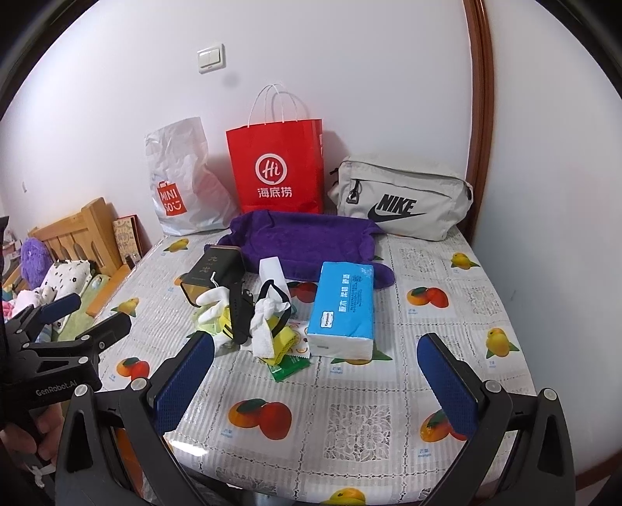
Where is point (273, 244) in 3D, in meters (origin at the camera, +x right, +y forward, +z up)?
(-0.103, 0.566, 0.050)

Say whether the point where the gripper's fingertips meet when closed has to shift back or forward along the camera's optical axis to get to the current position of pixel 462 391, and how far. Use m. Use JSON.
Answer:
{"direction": "back", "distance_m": 0.064}

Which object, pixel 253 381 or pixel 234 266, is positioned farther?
pixel 234 266

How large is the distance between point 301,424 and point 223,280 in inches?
10.68

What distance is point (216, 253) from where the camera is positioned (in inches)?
17.55

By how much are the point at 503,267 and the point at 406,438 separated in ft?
1.866

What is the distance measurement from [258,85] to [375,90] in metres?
0.334

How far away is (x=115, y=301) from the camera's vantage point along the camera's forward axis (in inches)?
16.42

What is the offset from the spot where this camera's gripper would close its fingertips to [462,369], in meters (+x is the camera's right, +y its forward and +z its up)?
(0.056, -0.055, -0.004)

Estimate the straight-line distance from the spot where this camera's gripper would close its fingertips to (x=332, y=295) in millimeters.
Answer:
222

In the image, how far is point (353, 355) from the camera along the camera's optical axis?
0.318 m

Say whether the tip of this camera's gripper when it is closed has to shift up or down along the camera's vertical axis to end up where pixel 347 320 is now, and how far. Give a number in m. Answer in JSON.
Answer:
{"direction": "down", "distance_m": 0.037}

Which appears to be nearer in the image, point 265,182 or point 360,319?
point 360,319

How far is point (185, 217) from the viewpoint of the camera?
57.7 centimetres

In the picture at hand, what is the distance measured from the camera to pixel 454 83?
468mm

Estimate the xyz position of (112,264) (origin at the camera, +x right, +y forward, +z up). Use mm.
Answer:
(-942, 814, 2)

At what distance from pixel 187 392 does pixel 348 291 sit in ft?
0.961

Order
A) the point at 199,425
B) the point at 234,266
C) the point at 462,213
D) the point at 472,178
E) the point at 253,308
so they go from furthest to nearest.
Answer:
the point at 472,178 > the point at 462,213 > the point at 234,266 > the point at 253,308 > the point at 199,425

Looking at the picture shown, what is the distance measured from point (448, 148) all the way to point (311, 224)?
0.498 metres

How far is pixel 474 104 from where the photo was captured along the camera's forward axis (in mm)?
484

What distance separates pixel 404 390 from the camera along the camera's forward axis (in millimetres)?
275

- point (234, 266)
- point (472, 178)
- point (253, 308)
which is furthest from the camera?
point (472, 178)

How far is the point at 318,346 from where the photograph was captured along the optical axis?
315 millimetres

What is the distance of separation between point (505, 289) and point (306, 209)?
61.2cm

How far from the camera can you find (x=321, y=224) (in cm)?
61.1

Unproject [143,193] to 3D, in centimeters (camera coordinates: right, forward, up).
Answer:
(-68.6, 73.8, 28.5)

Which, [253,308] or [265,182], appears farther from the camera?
[265,182]
